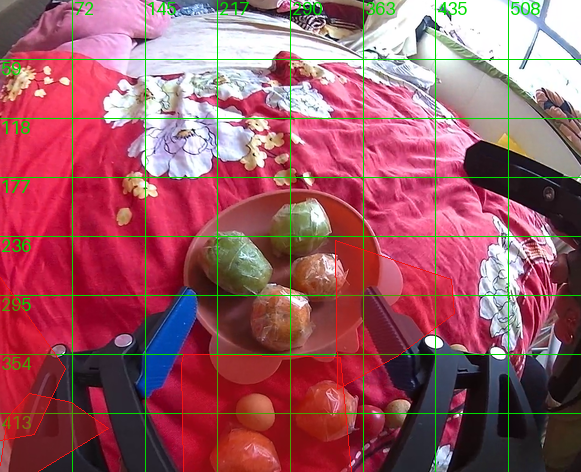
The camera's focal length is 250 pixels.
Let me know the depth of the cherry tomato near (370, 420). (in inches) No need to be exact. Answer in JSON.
{"value_in": 5}
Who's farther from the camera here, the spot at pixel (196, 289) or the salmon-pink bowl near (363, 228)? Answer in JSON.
{"value": "salmon-pink bowl near (363, 228)"}
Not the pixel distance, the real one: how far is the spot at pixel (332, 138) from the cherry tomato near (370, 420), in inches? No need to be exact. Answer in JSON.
{"value_in": 11}
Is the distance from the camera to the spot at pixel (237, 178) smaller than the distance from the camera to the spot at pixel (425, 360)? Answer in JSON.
{"value": false}
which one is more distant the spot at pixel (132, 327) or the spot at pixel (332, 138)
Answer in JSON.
{"value": "spot at pixel (332, 138)"}
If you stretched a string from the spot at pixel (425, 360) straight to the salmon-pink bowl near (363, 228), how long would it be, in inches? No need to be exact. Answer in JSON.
{"value_in": 6}
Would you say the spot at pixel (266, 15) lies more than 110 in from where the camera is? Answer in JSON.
{"value": false}
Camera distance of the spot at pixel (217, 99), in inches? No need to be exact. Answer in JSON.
{"value_in": 13}
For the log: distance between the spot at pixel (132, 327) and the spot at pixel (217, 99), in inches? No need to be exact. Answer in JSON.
{"value_in": 13}
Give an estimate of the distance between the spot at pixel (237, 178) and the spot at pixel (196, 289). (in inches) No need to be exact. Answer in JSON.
{"value_in": 5}
